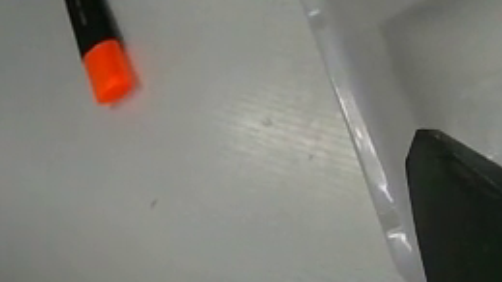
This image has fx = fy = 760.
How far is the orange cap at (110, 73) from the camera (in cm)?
47.2
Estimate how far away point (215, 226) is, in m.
0.409
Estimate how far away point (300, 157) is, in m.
0.394
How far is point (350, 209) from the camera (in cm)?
37.2
